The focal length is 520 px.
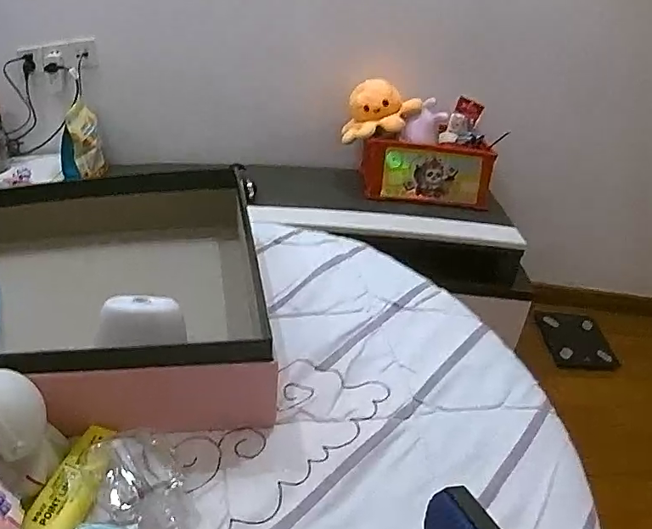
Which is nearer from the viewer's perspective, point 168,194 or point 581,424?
point 168,194

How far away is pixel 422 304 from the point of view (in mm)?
378

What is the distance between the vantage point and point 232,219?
0.440m

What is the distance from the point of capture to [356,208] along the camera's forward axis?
124.5cm

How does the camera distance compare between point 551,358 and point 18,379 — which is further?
point 551,358

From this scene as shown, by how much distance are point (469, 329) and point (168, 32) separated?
1.227m

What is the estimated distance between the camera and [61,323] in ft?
1.059

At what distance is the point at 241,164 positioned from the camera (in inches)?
57.31

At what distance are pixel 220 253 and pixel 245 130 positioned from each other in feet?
3.519

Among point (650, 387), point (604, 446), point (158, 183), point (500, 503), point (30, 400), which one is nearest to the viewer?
point (30, 400)

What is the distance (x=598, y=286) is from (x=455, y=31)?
990 mm

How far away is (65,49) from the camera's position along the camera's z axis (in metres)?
1.247

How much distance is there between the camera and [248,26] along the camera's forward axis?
1.274 m

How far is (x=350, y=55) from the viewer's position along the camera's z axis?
4.353 feet

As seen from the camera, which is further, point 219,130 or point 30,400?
point 219,130

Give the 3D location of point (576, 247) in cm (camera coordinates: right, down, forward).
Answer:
(84.6, -8.2, 162.2)

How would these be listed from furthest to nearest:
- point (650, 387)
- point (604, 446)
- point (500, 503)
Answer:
point (650, 387), point (604, 446), point (500, 503)

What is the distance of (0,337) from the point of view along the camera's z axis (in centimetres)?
30.3

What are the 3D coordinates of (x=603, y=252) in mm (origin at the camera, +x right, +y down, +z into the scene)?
(966, -76, 1633)

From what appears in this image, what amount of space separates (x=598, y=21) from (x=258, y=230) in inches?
54.55

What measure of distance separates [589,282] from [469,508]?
6.006ft

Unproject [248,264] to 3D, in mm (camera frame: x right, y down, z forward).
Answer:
(-51, 0, 341)

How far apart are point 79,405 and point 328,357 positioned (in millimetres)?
152
